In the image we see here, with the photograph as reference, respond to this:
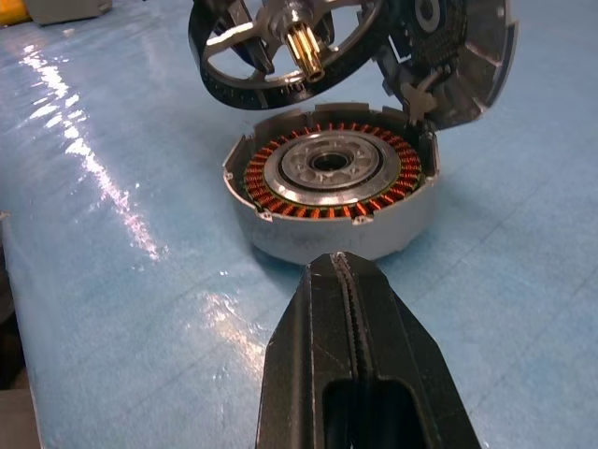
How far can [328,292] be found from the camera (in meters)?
0.08

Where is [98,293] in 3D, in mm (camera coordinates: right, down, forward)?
(-90, 32, 172)

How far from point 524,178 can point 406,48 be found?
0.280 feet

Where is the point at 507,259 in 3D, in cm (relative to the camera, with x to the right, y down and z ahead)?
(8.6, 1.4, 14.9)

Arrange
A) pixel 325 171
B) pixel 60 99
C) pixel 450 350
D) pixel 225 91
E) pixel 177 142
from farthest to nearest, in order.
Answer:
pixel 60 99 > pixel 177 142 > pixel 225 91 > pixel 325 171 > pixel 450 350

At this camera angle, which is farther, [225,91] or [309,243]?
[225,91]

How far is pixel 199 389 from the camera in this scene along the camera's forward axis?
0.13 m

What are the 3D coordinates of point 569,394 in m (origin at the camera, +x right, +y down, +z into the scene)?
(0.084, 0.051, 0.112)

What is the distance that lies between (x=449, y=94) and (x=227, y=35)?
103 mm

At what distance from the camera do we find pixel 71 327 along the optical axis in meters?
0.16

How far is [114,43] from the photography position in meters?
0.49

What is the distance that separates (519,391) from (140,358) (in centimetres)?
13.3

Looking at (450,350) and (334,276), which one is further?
(450,350)

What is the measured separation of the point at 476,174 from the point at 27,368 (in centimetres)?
22.1

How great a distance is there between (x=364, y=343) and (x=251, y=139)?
142mm

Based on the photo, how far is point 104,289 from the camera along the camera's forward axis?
0.569 feet

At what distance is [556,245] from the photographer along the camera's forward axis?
0.493ft

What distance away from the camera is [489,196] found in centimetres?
17.6

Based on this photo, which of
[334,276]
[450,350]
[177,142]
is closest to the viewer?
[334,276]

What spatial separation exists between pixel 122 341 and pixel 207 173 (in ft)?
0.37

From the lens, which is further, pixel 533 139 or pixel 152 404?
pixel 533 139

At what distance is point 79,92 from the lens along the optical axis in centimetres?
37.8

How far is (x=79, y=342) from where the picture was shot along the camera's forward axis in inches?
6.05
